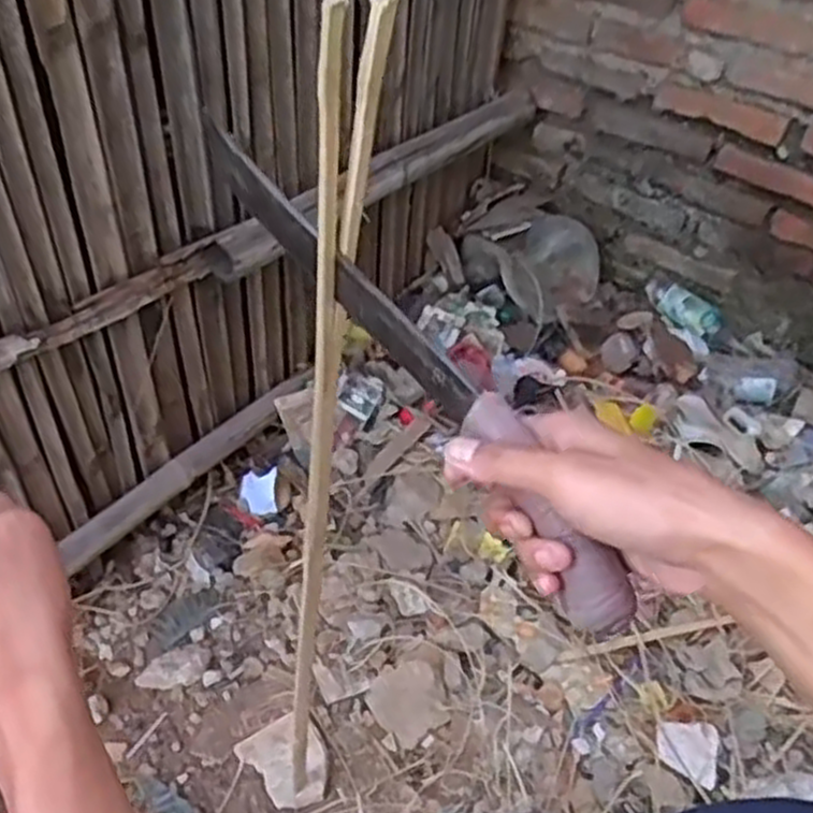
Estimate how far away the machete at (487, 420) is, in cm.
49.5
